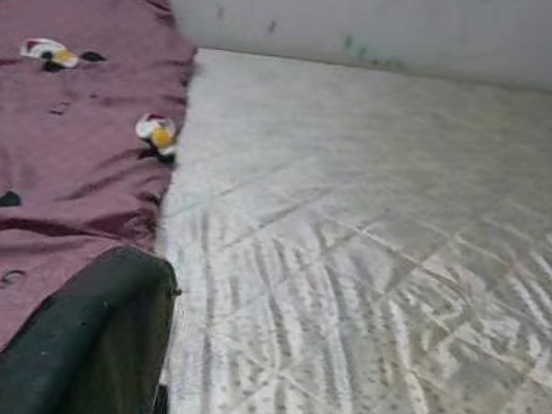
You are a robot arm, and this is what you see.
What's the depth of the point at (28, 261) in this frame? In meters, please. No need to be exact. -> 0.65 m
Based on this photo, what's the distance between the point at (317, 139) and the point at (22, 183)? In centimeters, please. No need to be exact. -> 49 cm
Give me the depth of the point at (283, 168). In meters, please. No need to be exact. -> 0.96 m
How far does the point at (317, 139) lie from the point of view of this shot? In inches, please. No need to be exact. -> 42 in
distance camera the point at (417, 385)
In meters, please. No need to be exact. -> 0.60 m
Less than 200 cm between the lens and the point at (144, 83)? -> yes
